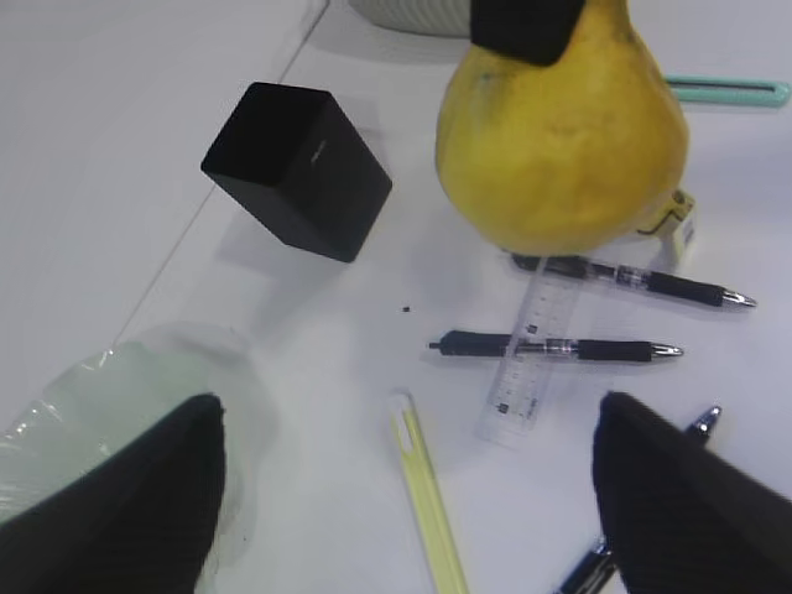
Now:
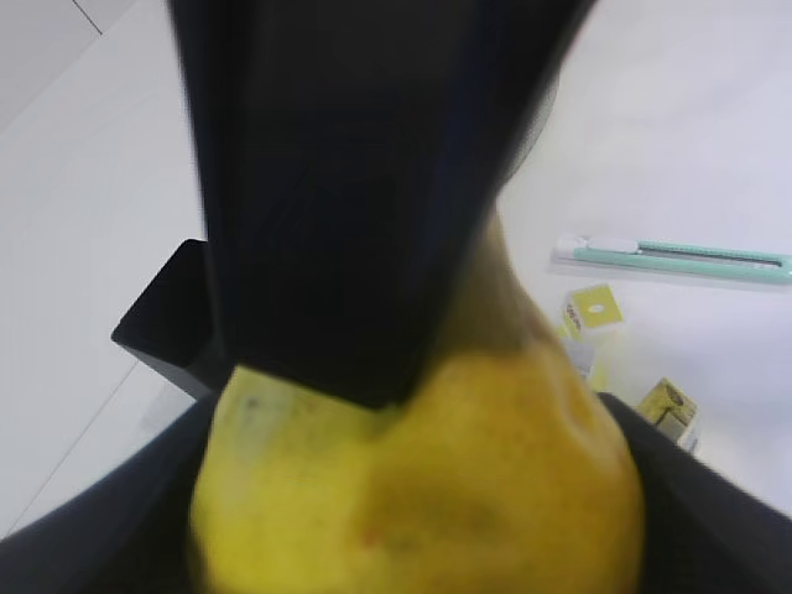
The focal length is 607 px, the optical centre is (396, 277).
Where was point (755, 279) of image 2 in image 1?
[752, 103]
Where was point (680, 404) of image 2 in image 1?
[681, 202]
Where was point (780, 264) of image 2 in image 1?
[773, 89]
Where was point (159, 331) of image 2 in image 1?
[242, 159]
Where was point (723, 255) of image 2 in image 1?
[726, 84]
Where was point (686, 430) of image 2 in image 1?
[681, 223]
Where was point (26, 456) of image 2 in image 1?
[114, 282]
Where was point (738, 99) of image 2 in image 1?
out of view
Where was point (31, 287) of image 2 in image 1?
[85, 142]
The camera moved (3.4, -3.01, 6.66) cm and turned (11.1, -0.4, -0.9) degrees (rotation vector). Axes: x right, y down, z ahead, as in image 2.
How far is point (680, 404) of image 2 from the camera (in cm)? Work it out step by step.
Same point in image 1: (681, 202)
Lens distortion: small
With the camera's turn undone = (681, 202) rotated by (-11.1, 0.4, 0.9) degrees = (685, 325)
Disparity in y = 325 − 404 = -79 px
Pixels from centre = 325 − 277 = 48 px
Depth = (focal length × move down − pixels from centre × move ahead) / disparity = (607 × (-3.01) − 48 × 6.66) / (-79) = (-1827.07 − 319.68) / (-79) = -2146.75 / (-79) = 27.2 cm
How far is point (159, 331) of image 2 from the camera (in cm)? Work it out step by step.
Same point in image 1: (242, 159)
Lens distortion: small
With the camera's turn undone = (242, 159) rotated by (-11.1, 0.4, 0.9) degrees = (250, 276)
Disparity in x = 250 − 159 = 91 px
Pixels from centre = 250 − 396 = -146 px
Depth = (focal length × move right − pixels from centre × move ahead) / disparity = (607 × 3.4 − (-146) × 6.66) / 91 = (2063.8 − (-972.36)) / 91 = 3036.16 / 91 = 33.4 cm
